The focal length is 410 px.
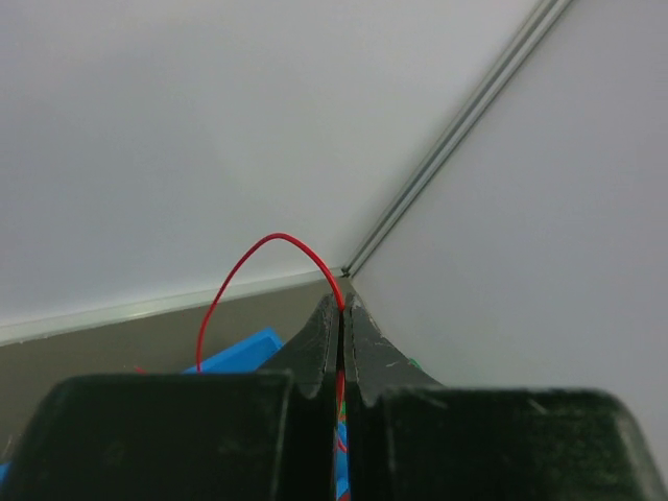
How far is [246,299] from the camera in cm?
76.4

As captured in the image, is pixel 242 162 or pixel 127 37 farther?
pixel 242 162

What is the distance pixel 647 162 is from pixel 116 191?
2.220 ft

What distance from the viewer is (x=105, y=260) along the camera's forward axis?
0.552 meters

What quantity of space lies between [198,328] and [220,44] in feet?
1.458

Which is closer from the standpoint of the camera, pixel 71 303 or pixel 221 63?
pixel 221 63

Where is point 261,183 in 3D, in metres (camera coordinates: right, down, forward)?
(-0.113, -0.099, 0.595)

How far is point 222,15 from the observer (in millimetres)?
382

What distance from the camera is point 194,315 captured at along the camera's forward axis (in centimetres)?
68.7

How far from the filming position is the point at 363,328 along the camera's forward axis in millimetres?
107

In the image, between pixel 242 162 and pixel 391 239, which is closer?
pixel 242 162

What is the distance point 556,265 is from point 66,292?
0.726 metres

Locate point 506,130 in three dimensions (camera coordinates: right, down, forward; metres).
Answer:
(0.277, -0.199, 0.672)

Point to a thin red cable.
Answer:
(236, 267)

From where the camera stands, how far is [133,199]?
497mm

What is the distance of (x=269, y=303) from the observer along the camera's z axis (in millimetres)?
782

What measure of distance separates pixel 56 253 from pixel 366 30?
1.523 ft

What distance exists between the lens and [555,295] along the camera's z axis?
2.106 feet
